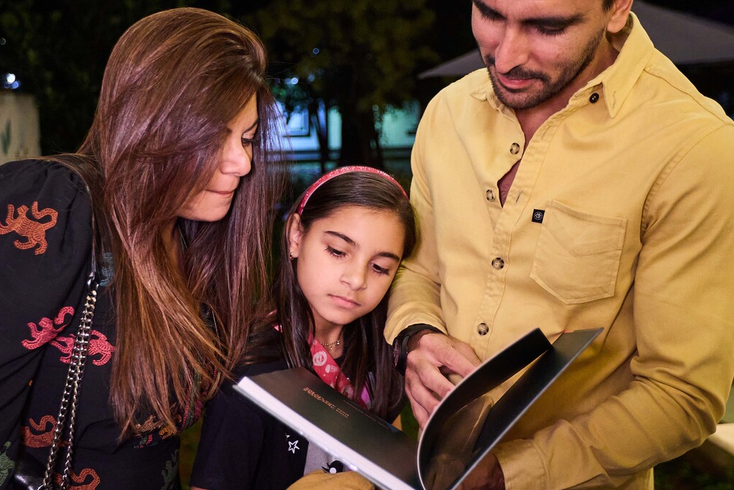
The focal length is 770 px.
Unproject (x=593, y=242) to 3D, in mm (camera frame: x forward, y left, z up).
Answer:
(1469, -424, 6)

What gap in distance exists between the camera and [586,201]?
1489mm

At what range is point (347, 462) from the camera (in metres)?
1.18

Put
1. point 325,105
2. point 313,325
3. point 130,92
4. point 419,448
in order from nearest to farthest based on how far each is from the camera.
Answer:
point 419,448 → point 130,92 → point 313,325 → point 325,105

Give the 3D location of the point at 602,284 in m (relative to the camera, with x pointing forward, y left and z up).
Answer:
(1.49, -0.45, -0.07)

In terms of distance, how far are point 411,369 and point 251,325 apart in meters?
0.47

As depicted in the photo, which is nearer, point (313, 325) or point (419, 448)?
point (419, 448)

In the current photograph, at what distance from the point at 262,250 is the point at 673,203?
2.95 feet

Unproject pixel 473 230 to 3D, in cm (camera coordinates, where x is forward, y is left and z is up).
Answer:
(164, -22, 3)

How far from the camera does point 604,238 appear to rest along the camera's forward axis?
4.81 feet

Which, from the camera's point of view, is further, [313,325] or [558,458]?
[313,325]

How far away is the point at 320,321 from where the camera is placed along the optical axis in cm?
193

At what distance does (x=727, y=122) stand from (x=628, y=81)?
19 centimetres

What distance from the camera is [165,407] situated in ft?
4.91

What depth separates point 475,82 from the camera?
1774mm

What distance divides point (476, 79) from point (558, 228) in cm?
45

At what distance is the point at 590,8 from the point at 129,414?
1.15 meters

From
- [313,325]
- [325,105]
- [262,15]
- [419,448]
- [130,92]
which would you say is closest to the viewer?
[419,448]

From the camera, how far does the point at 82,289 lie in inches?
53.6

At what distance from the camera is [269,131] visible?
1.74 metres

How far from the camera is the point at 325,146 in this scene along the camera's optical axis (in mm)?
11440

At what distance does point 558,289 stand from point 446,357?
26 cm

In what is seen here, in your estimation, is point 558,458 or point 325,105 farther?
point 325,105
